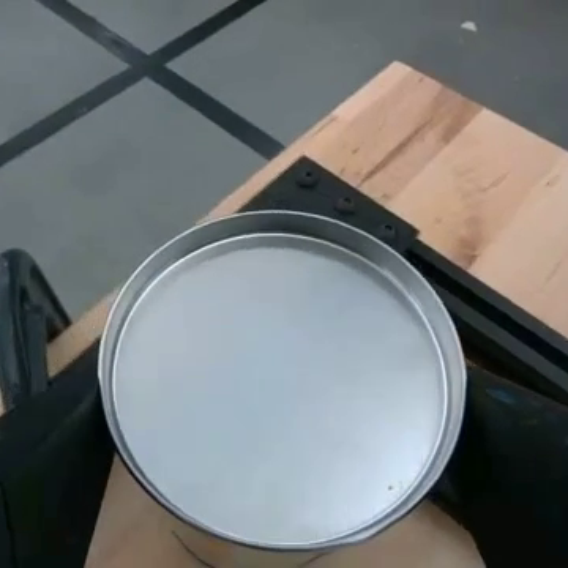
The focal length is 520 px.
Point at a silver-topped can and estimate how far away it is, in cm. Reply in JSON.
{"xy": [281, 387], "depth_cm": 9.3}
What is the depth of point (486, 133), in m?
0.267
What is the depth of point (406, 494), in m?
0.083
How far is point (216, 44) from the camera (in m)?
1.229
